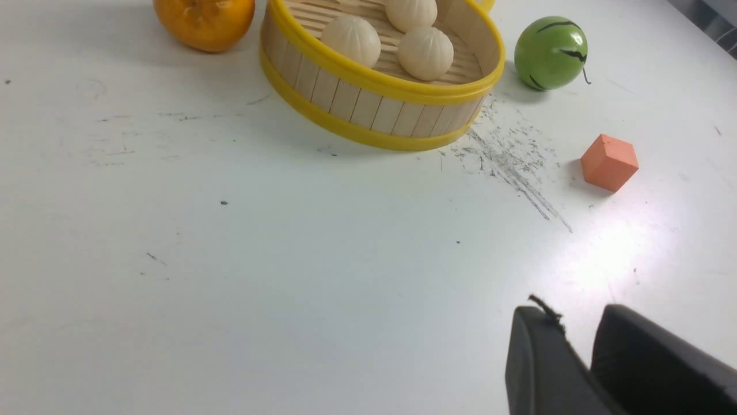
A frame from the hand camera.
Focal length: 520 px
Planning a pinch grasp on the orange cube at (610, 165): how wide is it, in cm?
4.9 cm
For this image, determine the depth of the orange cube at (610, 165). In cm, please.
49.1 cm
